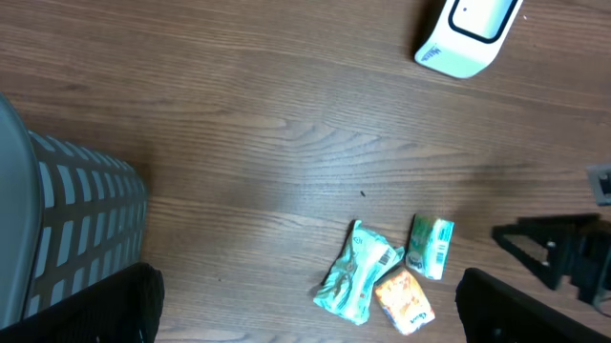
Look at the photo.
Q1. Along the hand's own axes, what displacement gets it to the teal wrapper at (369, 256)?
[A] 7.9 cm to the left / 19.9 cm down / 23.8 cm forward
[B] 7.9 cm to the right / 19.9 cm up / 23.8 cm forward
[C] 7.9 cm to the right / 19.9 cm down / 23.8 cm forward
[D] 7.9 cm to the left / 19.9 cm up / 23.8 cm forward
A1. C

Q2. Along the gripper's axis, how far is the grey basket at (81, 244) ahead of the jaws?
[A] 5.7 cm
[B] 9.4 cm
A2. B

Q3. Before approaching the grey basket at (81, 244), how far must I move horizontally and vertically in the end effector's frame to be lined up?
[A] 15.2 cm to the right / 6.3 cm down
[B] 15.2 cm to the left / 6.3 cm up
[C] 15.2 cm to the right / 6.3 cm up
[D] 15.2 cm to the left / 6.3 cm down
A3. D

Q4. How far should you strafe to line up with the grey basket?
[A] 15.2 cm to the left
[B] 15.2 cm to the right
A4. A

